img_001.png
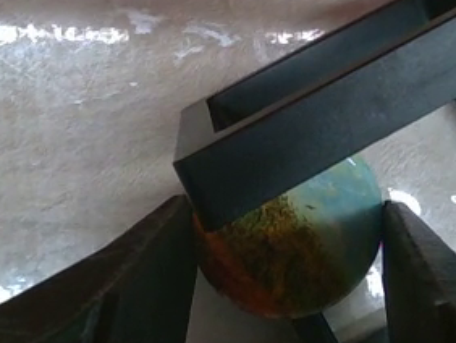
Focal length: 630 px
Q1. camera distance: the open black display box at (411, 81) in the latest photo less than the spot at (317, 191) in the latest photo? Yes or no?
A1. Yes.

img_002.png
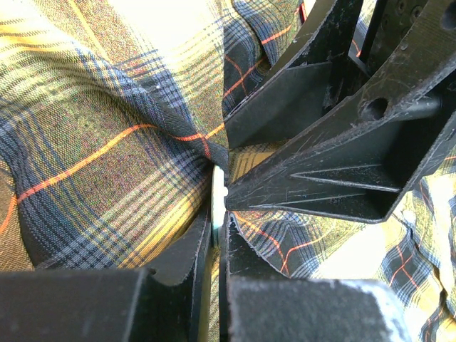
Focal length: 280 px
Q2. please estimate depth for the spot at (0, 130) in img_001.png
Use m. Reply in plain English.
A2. The camera is separated from the spot at (0, 130) in img_001.png by 0.152 meters.

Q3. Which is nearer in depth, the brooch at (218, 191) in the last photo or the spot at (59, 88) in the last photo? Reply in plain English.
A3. Checking the brooch at (218, 191) in the last photo against the spot at (59, 88) in the last photo, the one with less depth is the spot at (59, 88) in the last photo.

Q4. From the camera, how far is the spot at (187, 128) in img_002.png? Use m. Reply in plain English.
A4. Along the camera's viewing axis, the spot at (187, 128) in img_002.png is 0.112 meters out.

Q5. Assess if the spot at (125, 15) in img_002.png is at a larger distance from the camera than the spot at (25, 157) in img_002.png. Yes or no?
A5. Yes.

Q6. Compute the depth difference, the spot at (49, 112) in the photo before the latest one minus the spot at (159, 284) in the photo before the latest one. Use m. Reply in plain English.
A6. The depth of the spot at (49, 112) in the photo before the latest one exceeds that of the spot at (159, 284) in the photo before the latest one by 0.038 meters.

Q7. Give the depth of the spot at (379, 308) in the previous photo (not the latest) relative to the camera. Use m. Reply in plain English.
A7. Seen from the camera, the spot at (379, 308) in the previous photo (not the latest) lies at a depth of 0.159 meters.

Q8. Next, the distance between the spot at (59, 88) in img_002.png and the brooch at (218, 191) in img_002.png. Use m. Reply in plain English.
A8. The brooch at (218, 191) in img_002.png lies at a distance from the spot at (59, 88) in img_002.png of about 0.070 meters.

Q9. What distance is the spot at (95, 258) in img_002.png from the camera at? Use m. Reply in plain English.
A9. Looking through the camera, the spot at (95, 258) in img_002.png is about 0.099 meters away.

